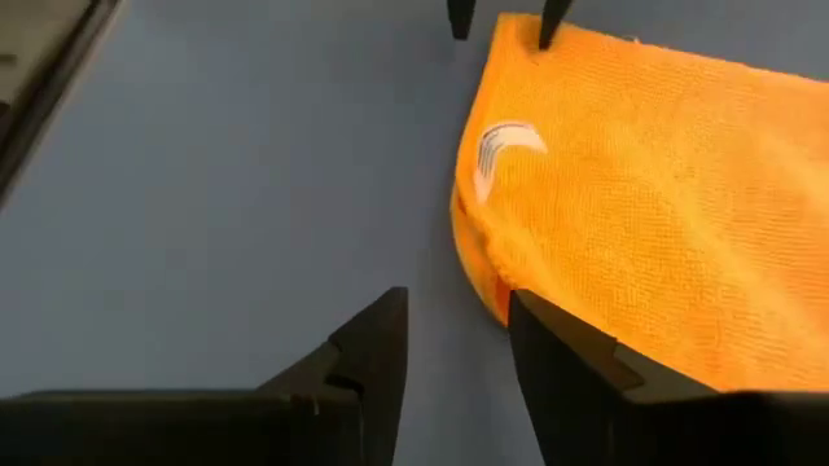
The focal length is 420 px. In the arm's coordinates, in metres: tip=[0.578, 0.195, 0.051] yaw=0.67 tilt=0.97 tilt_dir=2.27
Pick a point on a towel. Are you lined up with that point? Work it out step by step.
Towel: at (648, 194)
Where the gripper would land if lowered straight down: (449, 361)
Error right in the picture: about 0.077 m
Error up in the picture: about 0.057 m
Picture right, in the arm's axes = (cos(yaw), sin(yaw)) = (cos(0.67), sin(0.67)) = (0.784, 0.621)
Picture up, in the arm's axes = (-sin(yaw), cos(yaw)) = (-0.621, 0.784)
Move = error right * picture right + error up * picture up = 0.077 * (0.784, 0.621) + 0.057 * (-0.621, 0.784) = (0.025, 0.093) m
Target = tip + move = (0.578, 0.195) + (0.025, 0.093) = (0.603, 0.288) m
Distance to move = sqrt(0.025^2 + 0.093^2) = 0.096 m
Lined up (within 0.02 m)? 0.096 >= 0.02, so no
